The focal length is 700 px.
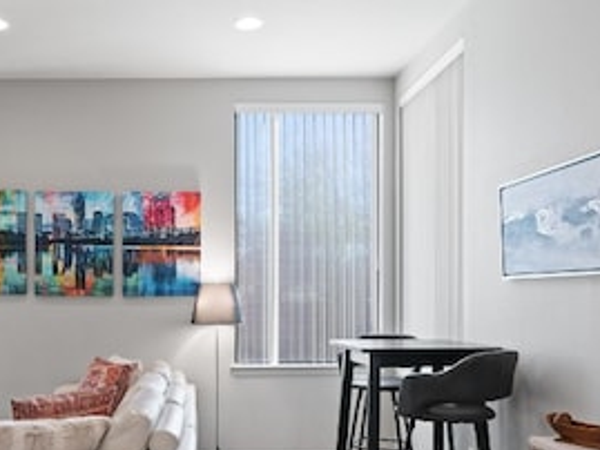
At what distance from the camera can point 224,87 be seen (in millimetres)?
5484

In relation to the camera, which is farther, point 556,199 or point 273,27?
point 273,27

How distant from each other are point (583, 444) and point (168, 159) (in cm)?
370

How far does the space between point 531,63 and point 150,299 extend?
3036 millimetres

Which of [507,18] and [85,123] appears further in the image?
[85,123]

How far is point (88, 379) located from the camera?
13.4 ft

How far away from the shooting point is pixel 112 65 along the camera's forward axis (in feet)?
16.5

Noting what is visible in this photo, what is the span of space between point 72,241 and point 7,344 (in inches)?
36.4

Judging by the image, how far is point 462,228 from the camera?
4.37 m

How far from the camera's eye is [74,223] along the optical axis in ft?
16.9

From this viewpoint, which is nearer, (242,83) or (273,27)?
(273,27)

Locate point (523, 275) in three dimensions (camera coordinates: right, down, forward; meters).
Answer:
(1.02, 0.25, 3.48)

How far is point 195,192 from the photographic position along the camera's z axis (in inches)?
210

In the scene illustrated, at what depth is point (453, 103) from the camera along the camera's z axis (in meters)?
4.60

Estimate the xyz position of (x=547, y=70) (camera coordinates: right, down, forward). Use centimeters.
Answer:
(105, -66, 336)

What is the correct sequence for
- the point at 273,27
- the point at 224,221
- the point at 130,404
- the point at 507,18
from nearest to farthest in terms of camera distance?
1. the point at 130,404
2. the point at 507,18
3. the point at 273,27
4. the point at 224,221

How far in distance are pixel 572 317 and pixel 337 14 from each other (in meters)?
2.27

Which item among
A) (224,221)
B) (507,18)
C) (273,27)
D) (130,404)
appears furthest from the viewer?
(224,221)

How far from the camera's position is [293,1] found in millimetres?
4147

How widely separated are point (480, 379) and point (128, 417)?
160cm

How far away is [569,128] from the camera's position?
3.15 metres

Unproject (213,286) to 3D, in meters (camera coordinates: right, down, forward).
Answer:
(-0.65, 0.45, 5.05)

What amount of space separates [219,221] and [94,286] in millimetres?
1067
